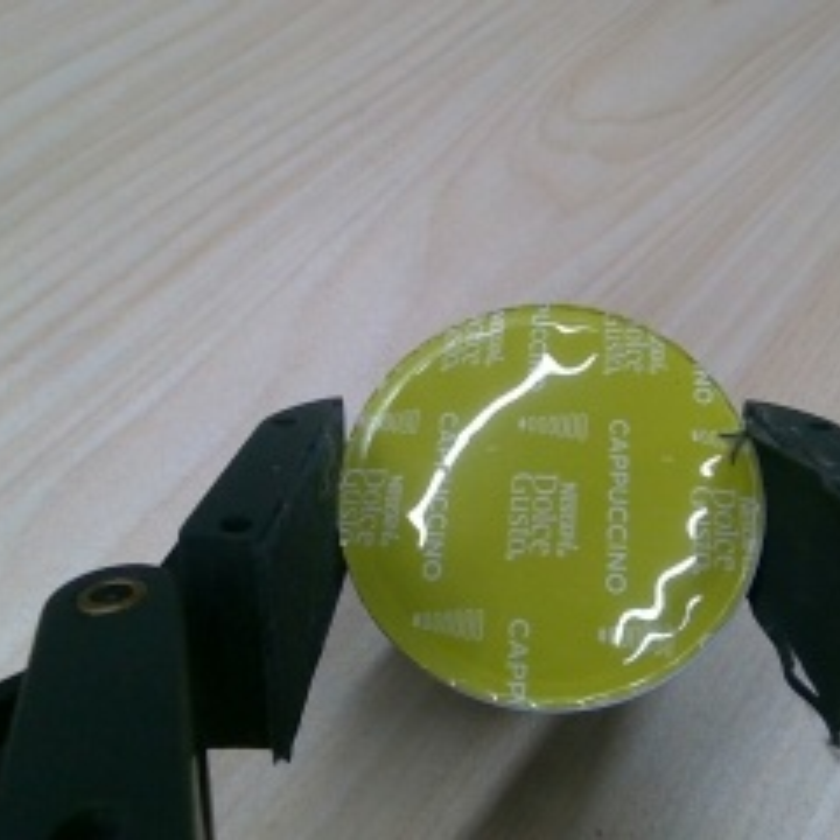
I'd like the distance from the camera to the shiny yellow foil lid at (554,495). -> approximately 81 mm
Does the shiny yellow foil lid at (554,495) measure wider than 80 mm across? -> no
